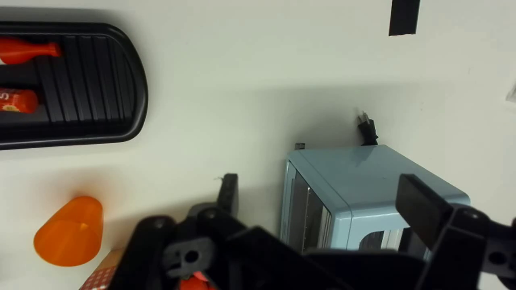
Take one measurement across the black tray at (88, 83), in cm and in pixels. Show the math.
Actual size ≈ 15.2 cm
Opposite edges: (73, 23), (73, 144)
Size in pixels = 144 − 23 = 121 px
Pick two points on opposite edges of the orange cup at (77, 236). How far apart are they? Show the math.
Actual size ≈ 8.2 cm
Opposite edges: (54, 214), (96, 255)
Size in pixels = √((96 − 54)² + (255 − 214)²) = 59 px
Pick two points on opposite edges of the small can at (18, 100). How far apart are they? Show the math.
Actual size ≈ 2.7 cm
Opposite edges: (18, 111), (19, 89)
Size in pixels = √((19 − 18)² + (111 − 89)²) = 22 px
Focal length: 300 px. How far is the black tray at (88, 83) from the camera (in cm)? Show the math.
Depth = focal length × actual size / size in pixels = 300 × 15.2 / 121 = 37.7 cm
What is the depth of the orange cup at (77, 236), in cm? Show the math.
Depth = focal length × actual size / size in pixels = 300 × 8.2 / 59 = 41.7 cm
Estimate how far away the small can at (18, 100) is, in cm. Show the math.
Depth = focal length × actual size / size in pixels = 300 × 2.7 / 22 = 36.8 cm
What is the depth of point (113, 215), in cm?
47.8
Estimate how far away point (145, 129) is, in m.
0.44
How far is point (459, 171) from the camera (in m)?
0.63
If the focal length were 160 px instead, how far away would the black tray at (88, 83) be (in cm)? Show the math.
Depth = focal length × actual size / size in pixels = 160 × 15.2 / 121 = 20.1 cm
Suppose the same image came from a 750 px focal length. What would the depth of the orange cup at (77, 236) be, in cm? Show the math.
Depth = focal length × actual size / size in pixels = 750 × 8.2 / 59 = 104.2 cm
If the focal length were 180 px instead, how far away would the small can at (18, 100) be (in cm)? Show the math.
Depth = focal length × actual size / size in pixels = 180 × 2.7 / 22 = 22.1 cm
